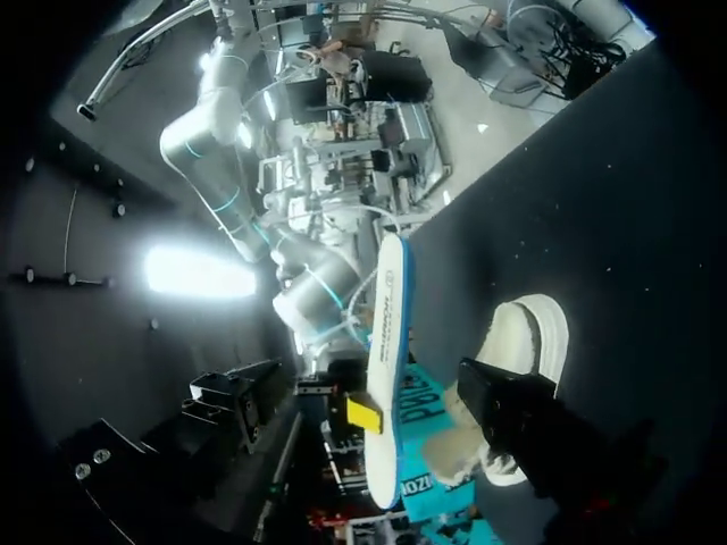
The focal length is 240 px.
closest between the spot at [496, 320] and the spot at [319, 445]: The spot at [496, 320]
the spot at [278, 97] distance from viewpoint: 4.5 meters
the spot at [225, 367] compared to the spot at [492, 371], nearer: The spot at [492, 371]
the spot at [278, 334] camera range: 5.6 meters
